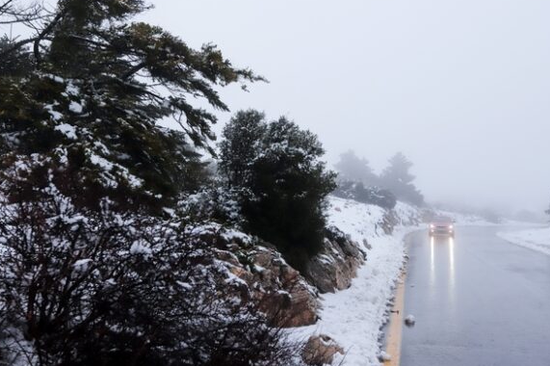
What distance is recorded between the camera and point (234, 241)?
692cm

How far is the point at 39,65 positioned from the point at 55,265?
6804 mm

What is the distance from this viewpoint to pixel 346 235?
15346 mm

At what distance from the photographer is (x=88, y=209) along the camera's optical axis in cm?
344

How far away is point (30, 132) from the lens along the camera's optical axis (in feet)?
22.1

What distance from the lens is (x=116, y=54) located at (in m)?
8.92

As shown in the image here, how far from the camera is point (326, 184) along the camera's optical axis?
10719mm

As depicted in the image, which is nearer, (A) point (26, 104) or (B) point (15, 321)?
(B) point (15, 321)

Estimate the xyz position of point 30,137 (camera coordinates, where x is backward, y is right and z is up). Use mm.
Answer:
(-6700, -3941, 738)

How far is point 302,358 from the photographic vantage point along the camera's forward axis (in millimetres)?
3916

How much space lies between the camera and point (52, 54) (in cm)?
869

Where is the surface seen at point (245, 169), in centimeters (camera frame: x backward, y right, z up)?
(-1096, -79, 37)

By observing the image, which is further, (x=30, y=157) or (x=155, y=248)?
(x=30, y=157)

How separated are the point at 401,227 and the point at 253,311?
40.4 meters

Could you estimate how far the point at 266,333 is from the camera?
10.6 feet

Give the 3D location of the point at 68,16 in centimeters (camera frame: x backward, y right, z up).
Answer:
(-855, -426, 344)

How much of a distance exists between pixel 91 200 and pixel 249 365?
1886mm

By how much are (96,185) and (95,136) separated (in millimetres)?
2159

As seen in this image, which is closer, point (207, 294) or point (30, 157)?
point (207, 294)

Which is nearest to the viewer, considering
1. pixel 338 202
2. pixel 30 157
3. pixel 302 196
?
pixel 30 157

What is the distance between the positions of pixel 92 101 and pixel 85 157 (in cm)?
179

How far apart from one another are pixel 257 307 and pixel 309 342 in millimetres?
2108

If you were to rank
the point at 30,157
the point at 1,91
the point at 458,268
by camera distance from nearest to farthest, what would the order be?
the point at 30,157 → the point at 1,91 → the point at 458,268
